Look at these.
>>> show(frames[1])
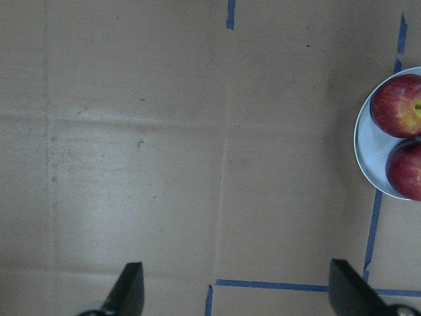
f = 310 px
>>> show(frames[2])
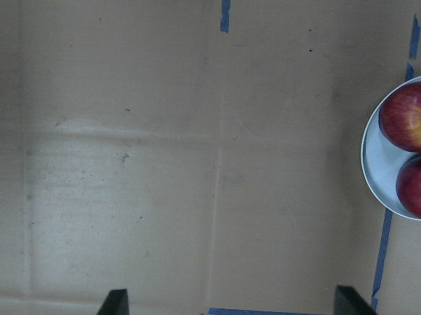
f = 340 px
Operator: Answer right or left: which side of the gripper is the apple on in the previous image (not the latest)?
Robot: right
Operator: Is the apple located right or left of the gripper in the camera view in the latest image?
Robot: right
